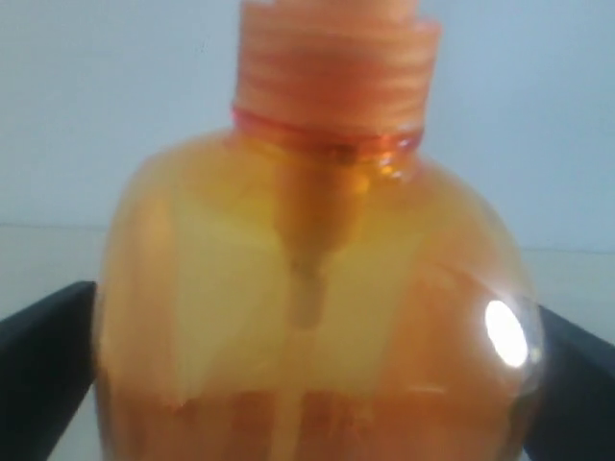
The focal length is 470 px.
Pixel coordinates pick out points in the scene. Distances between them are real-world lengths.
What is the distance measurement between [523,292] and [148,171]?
355 mm

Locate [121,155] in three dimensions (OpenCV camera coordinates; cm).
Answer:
(-16.1, -4.7, 41.6)

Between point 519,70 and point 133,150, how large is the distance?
1.123 feet

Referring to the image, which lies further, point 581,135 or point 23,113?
point 581,135

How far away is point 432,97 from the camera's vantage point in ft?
1.368

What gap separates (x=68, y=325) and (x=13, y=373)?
0.059 ft

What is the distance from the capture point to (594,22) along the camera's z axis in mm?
399

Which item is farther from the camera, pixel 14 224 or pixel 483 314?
pixel 14 224

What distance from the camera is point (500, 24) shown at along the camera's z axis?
392 millimetres

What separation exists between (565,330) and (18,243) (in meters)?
0.434

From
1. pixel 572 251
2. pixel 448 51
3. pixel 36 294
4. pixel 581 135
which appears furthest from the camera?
pixel 572 251

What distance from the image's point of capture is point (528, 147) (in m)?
0.449

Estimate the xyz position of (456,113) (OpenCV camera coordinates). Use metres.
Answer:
(0.136, -0.085, 0.426)

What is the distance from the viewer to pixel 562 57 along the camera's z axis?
410 millimetres

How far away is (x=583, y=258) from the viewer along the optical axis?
50.2 cm

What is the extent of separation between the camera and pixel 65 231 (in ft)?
1.426

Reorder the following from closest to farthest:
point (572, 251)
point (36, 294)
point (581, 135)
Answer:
point (36, 294) < point (581, 135) < point (572, 251)

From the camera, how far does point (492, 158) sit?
45.1 centimetres

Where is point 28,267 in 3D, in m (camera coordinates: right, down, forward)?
(-0.222, 0.047, 0.383)

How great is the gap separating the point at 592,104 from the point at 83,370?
46.9 cm

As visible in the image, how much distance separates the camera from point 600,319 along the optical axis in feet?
1.336

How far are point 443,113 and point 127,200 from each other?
0.970 feet

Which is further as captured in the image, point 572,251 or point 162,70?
point 572,251
